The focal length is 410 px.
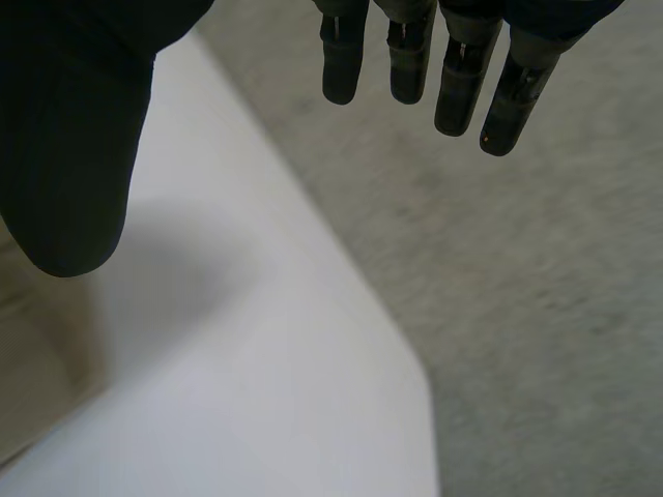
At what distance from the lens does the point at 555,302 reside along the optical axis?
58.3cm

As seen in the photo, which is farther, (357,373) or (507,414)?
(507,414)

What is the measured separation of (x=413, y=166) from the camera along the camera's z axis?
0.564 m

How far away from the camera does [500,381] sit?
0.633 m

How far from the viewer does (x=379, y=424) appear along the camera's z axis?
0.469 m

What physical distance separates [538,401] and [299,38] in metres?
0.642

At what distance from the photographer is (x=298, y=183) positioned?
1.955 feet

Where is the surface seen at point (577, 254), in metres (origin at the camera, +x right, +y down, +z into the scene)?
(0.344, 0.013, 0.558)

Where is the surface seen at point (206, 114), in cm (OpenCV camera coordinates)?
(-14.4, -15.5, 48.3)

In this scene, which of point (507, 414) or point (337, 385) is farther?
point (507, 414)

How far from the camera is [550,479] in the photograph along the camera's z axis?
665 millimetres

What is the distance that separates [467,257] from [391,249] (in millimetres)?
110

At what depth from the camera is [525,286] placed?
584 mm

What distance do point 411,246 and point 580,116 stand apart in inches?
10.66

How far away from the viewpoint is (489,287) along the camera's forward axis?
0.594m

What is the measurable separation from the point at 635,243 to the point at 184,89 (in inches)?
23.87
